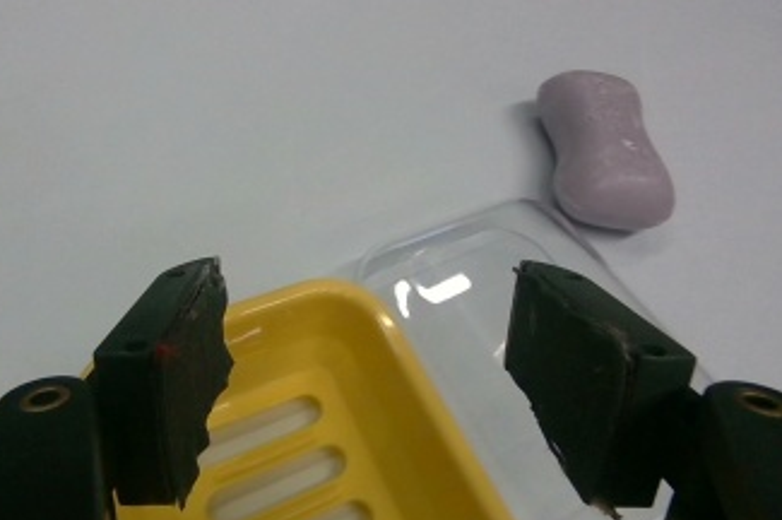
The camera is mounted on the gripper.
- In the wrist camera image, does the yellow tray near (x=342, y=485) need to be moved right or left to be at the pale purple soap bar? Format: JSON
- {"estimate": "right"}
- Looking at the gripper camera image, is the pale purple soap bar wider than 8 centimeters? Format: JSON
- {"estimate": false}
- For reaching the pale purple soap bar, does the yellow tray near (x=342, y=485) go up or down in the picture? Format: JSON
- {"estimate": "up"}
